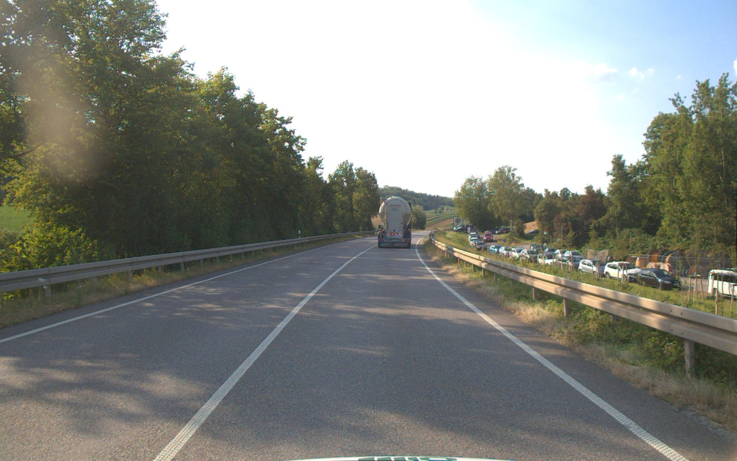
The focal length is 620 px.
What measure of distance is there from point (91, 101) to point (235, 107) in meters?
17.0

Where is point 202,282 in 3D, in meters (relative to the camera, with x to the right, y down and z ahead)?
(-4.89, 1.49, 17.59)

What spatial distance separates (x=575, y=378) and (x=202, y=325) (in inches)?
235

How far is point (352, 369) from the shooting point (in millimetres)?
6876

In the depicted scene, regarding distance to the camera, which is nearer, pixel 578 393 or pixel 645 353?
pixel 578 393

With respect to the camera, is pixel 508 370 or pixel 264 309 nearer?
pixel 508 370

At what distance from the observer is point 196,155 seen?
27.2 meters

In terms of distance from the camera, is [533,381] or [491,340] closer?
[533,381]

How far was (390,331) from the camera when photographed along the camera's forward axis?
373 inches

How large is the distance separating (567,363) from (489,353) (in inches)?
38.6

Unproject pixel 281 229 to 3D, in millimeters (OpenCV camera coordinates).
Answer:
(-7486, 242, 50131)

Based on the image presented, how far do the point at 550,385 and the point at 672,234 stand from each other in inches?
3090

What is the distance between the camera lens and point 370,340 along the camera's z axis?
8638 mm

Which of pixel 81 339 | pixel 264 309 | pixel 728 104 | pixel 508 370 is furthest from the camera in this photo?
pixel 728 104

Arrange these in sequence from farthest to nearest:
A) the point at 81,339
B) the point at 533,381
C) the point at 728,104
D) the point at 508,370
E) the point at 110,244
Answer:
1. the point at 728,104
2. the point at 110,244
3. the point at 81,339
4. the point at 508,370
5. the point at 533,381

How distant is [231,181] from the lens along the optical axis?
36.4 metres

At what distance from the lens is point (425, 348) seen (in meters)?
8.16

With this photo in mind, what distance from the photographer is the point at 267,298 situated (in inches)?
548

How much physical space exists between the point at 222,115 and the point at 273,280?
18379mm

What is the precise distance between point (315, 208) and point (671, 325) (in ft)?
190

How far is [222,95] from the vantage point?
34.5 m

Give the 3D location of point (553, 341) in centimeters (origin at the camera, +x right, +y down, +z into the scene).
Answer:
(255, 156, 882)

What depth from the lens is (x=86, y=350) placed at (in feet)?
25.7
